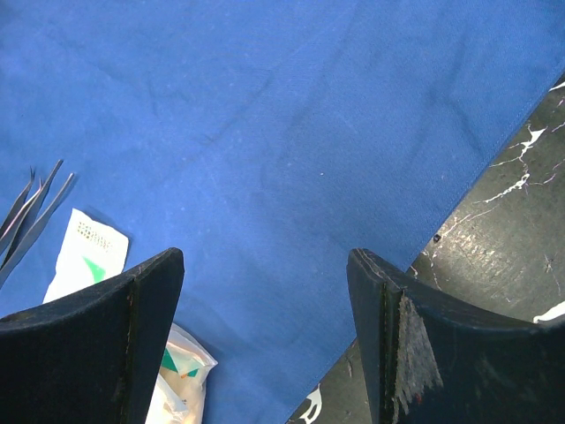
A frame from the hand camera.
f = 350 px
Question: Which is nearer in depth, point (433,337) or point (90,74)?
Answer: point (433,337)

Question: Is point (291,337) set back farther from the camera than point (464,313)?
Answer: yes

Question: What distance separates point (133,355) from the camera? Use cm.
Answer: 9.6 cm

Question: What's the camera's distance to point (322,29)? Use cm.
Answer: 22.4 cm

Question: Checking: how far is point (291,337) from point (133,355)? Use cm.
Answer: 13.9 cm

